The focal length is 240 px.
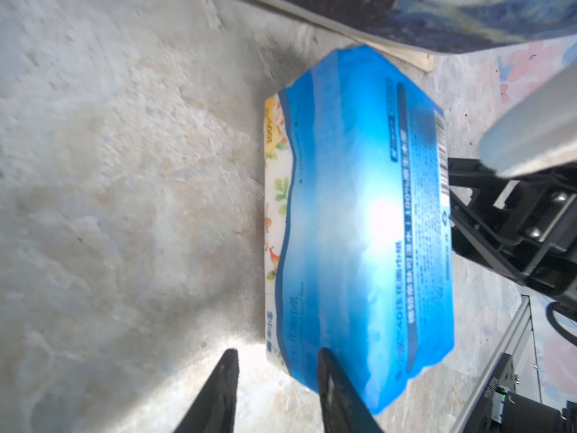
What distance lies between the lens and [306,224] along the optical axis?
0.353 feet

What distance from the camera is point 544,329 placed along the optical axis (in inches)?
21.89

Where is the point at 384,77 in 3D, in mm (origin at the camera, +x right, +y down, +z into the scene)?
(42, -57, 108)

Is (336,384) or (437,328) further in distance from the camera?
(437,328)

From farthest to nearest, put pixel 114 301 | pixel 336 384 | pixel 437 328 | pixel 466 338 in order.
pixel 466 338, pixel 437 328, pixel 114 301, pixel 336 384

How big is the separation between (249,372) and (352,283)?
0.269ft

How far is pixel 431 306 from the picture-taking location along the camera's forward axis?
11.4 cm

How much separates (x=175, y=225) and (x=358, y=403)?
0.10 m

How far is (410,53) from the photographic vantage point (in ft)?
0.83

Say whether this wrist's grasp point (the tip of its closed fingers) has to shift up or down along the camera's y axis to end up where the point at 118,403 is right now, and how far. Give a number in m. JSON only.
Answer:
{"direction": "down", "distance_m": 0.019}

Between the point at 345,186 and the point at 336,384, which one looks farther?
the point at 345,186

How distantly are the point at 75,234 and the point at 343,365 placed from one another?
113 mm

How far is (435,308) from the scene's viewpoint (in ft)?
0.38

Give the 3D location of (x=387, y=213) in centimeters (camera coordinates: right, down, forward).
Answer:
(4.0, -0.1, 10.0)

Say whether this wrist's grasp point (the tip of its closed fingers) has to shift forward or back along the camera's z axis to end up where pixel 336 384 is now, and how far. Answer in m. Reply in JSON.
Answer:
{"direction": "back", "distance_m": 0.022}

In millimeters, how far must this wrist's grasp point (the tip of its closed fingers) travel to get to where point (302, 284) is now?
29

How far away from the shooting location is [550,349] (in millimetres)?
561

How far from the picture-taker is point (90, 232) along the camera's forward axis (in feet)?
0.31

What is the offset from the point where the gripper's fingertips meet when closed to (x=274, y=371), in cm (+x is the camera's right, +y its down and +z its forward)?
(-0.5, 3.3, 4.5)

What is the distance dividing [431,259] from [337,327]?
0.193 ft

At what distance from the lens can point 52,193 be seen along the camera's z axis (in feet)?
0.29

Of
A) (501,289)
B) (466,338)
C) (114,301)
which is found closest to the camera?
(114,301)

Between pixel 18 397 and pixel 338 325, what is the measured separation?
11.5 cm

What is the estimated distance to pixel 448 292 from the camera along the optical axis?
0.417ft

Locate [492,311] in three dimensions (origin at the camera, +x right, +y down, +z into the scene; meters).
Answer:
(0.326, 0.143, 0.399)

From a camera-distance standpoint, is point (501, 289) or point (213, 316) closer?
point (213, 316)

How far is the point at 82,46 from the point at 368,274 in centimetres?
14.2
